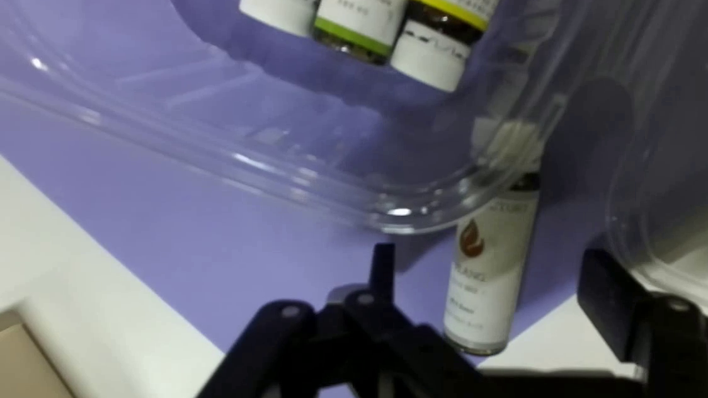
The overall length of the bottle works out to 6 centimetres.
